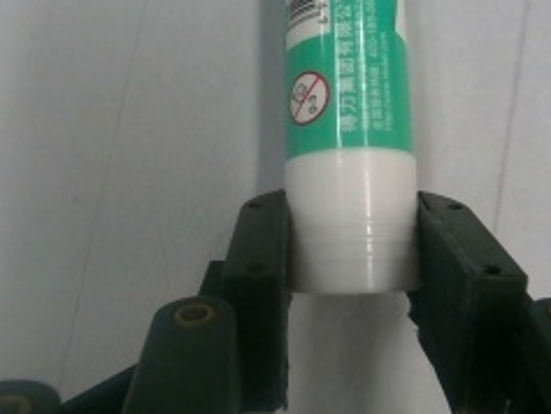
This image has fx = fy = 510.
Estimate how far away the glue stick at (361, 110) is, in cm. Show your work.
Actual size: about 2.2 cm
Opposite edges: (287, 112), (408, 109)
Apparent size = sqrt((408 - 287)^2 + (112 - 109)^2) = 121 px
Distance from the camera = focal length * actual size / apparent size = 510 * 2.2 / 121 = 9.3 cm
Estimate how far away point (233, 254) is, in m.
0.078
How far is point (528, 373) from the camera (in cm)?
6.9
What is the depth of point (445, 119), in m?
0.123
